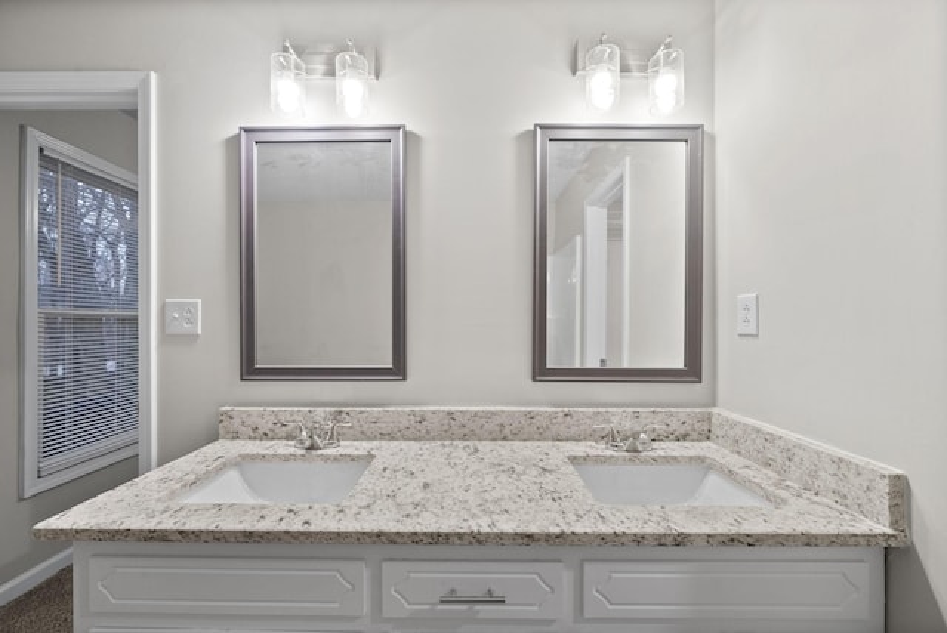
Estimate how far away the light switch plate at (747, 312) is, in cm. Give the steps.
Endpoints: (747, 293), (747, 337)
True span: about 12.0 cm
Span in the image = 337 - 293 = 44 px
Focal length: about 470 px
Depth = focal length * true span / span in the image = 470 * 12.0 / 44 = 128.2 cm
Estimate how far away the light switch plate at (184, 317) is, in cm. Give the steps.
Endpoints: (163, 317), (201, 317)
True span: about 12.1 cm
Span in the image = 201 - 163 = 38 px
Depth = focal length * true span / span in the image = 470 * 12.1 / 38 = 149.7 cm
